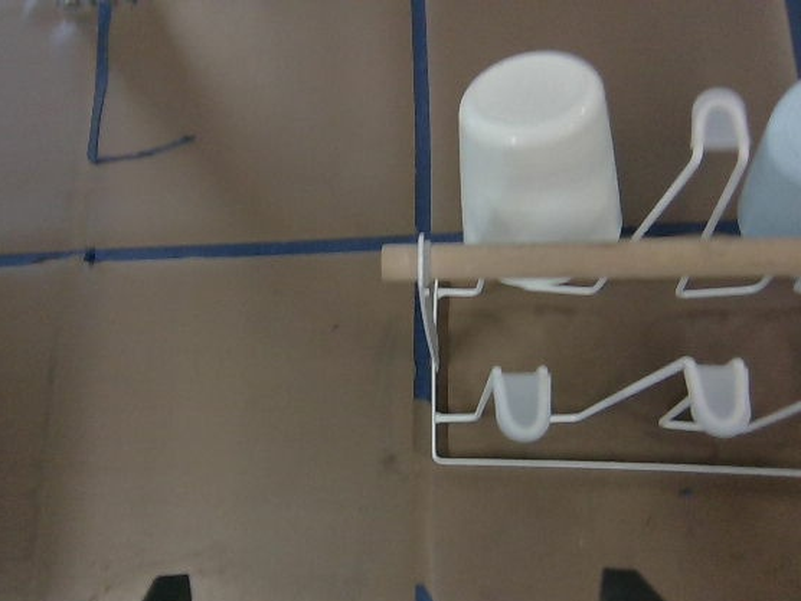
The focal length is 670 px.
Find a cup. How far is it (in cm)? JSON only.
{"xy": [536, 159], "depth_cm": 26.5}
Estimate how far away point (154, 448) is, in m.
0.434
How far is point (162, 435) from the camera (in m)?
0.435
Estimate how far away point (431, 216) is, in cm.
43.4
